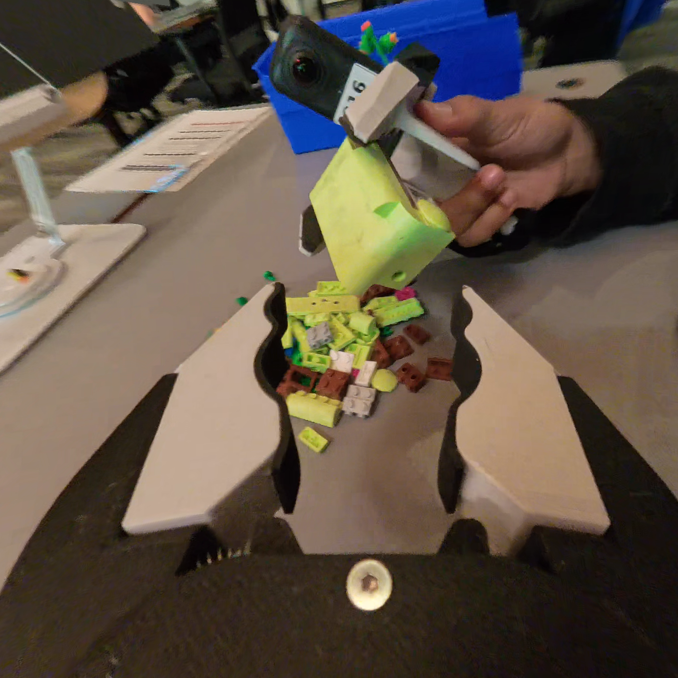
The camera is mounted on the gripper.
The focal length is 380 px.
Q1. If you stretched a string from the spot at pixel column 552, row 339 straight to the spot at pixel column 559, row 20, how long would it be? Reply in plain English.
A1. They're about 2150 mm apart.

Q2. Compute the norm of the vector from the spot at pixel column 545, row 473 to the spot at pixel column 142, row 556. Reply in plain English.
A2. Approximately 68 mm.

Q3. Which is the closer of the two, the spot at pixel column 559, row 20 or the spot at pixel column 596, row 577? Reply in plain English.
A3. That's the spot at pixel column 596, row 577.

